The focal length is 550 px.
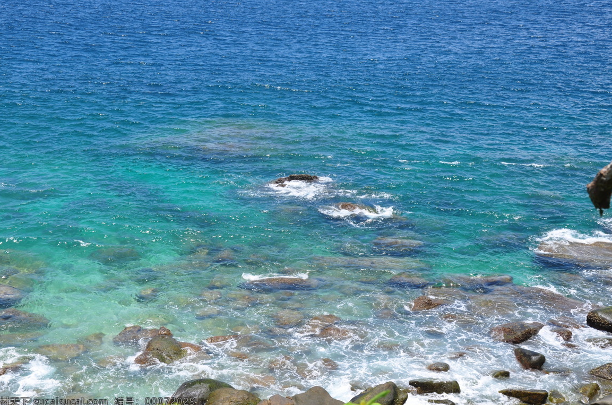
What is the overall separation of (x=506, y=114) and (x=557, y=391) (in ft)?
136

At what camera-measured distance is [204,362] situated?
80.3ft

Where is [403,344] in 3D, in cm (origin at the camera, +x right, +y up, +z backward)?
(465, -676, -2605)

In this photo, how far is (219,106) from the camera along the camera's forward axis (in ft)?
199

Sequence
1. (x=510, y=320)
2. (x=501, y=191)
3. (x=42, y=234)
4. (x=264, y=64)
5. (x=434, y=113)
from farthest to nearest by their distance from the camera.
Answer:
(x=264, y=64) > (x=434, y=113) > (x=501, y=191) > (x=42, y=234) > (x=510, y=320)

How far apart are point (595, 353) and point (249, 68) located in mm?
58333

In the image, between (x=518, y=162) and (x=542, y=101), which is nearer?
(x=518, y=162)

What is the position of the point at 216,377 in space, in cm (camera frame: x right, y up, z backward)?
(-383, -752, -2342)

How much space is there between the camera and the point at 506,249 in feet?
116

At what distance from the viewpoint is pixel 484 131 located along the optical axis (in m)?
54.6

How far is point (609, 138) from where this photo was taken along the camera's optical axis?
52604 millimetres

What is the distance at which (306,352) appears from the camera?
25225mm

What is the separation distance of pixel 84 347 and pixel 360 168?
28.1m

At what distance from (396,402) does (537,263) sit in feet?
56.4

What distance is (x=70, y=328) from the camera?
27.0 meters

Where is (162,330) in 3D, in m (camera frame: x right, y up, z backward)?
(-6.92, -6.18, -26.24)

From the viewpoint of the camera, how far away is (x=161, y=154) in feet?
160

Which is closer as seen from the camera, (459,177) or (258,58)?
(459,177)

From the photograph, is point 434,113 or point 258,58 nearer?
point 434,113

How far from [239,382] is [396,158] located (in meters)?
30.4

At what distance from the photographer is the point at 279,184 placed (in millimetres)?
43398

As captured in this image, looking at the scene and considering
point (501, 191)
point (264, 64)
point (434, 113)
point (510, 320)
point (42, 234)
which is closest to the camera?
point (510, 320)

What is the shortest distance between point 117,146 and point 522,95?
149ft
